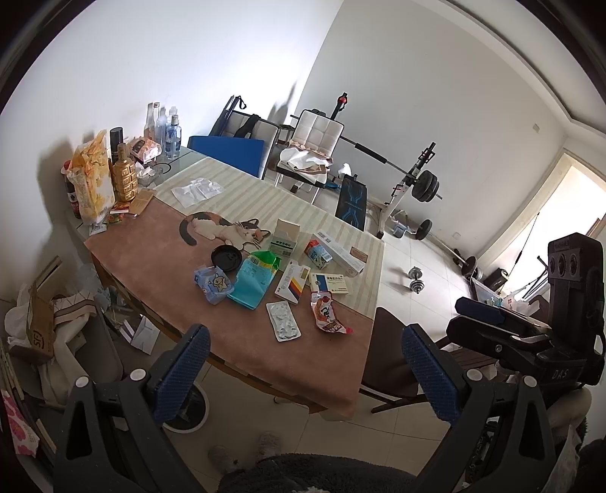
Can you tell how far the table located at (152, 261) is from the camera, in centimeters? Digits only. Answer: 55
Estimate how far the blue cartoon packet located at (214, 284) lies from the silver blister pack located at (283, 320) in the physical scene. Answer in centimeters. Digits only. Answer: 20
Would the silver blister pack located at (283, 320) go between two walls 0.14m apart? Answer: yes
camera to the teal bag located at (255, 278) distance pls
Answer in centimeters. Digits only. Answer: 61
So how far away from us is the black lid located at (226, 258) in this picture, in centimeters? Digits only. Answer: 65
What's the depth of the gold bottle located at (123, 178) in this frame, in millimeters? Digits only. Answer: 560
